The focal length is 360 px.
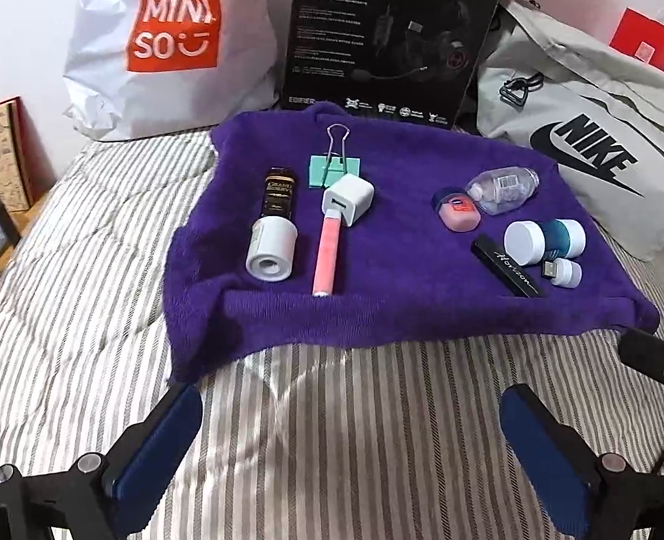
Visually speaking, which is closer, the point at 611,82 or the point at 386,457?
the point at 386,457

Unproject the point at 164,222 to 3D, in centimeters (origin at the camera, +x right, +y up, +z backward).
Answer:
(-13.0, 3.8, -25.5)

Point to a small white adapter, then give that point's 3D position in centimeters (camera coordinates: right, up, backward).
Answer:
(562, 271), at (18.2, 0.1, -24.2)

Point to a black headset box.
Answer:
[392, 25]

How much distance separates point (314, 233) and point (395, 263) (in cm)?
6.1

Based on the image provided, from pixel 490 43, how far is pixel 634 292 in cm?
30.7

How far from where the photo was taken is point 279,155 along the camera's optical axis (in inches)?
11.81

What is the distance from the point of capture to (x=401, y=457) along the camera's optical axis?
0.552 ft

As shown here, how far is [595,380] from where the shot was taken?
8.11 inches

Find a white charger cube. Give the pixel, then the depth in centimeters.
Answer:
(349, 198), 24.7 centimeters

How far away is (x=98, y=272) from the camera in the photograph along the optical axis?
8.62 inches

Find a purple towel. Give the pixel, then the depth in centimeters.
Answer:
(403,300), 18.9 centimeters

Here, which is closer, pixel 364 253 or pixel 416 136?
pixel 364 253

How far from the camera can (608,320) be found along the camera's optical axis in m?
0.22

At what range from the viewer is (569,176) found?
323mm

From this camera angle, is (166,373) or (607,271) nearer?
(166,373)

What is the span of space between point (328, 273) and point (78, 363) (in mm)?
168

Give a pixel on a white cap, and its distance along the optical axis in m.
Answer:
[272,228], 0.217 m

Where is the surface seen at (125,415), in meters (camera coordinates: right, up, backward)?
(-0.116, -0.079, -0.162)

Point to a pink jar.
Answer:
(456,212)

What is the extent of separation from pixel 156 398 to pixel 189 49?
0.877 ft

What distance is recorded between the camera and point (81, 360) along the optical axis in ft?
0.58

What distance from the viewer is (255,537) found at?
0.438ft
